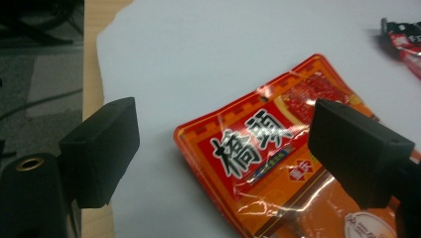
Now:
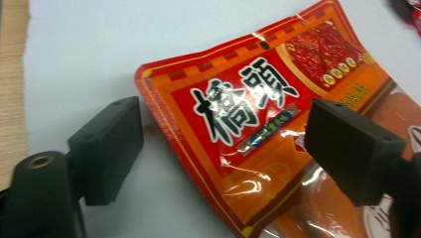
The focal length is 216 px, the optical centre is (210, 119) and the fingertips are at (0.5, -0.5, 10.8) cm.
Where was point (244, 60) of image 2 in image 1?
[249, 113]
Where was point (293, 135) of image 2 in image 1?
[288, 168]
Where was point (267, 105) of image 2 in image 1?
[267, 146]
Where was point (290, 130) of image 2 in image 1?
[286, 164]
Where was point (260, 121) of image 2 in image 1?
[262, 158]
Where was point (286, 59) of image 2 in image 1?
[282, 107]
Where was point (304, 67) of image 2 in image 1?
[297, 113]
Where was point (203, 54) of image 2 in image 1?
[218, 112]
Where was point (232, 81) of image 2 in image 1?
[240, 130]
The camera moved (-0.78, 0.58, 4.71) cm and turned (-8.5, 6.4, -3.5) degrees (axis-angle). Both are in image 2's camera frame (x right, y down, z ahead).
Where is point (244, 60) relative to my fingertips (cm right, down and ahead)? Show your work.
In image 1: (249, 113)
Lens distortion: small
Without the rotation = (249, 113) rotated by (8.5, -6.4, 3.5) degrees = (226, 83)
Shift in y = 83 − 60 = 23 px
Pixels from centre = 83 − 119 = -36 px
Depth = (focal length × move down − pixels from centre × move ahead) ÷ shift = (216 × 0.58 − (-36) × 4.71) ÷ 23 = (125.28 − (-169.56)) ÷ 23 = 294.84 ÷ 23 = 12.8 cm
Right of the camera = (x − centre x) × depth ÷ focal length = (244 − 210) × 12.8 ÷ 216 = 2.0 cm
Down from the camera = (y − centre y) × depth ÷ focal length = (60 − 119) × 12.8 ÷ 216 = -3.5 cm
Offset = (right, down, depth) − fingertips = (2.0, -3.5, 12.8) − (0.5, -0.5, 10.8) = (1.5, -3.0, 2.0) cm
Between the fingers? no
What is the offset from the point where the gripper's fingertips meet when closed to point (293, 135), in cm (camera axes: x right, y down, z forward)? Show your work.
In image 1: (288, 168)
Lens distortion: small
Without the rotation = (288, 168) rotated by (8.5, -6.4, 3.5) degrees = (258, 138)
Shift in x = 258 − 293 = -35 px
Pixels from centre = 258 − 210 = 48 px
Depth = (focal length × move right − pixels from centre × move ahead) ÷ shift = (216 × (-0.78) − 48 × 4.71) ÷ (-35) = (-168.48 − 226.08) ÷ (-35) = -394.56 ÷ (-35) = 11.3 cm
Right of the camera = (x − centre x) × depth ÷ focal length = (293 − 210) × 11.3 ÷ 216 = 4.3 cm
Down from the camera = (y − centre y) × depth ÷ focal length = (135 − 119) × 11.3 ÷ 216 = 0.8 cm
Offset = (right, down, depth) − fingertips = (4.3, 0.8, 11.3) − (0.5, -0.5, 10.8) = (3.8, 1.3, 0.5) cm
Between the fingers? maybe
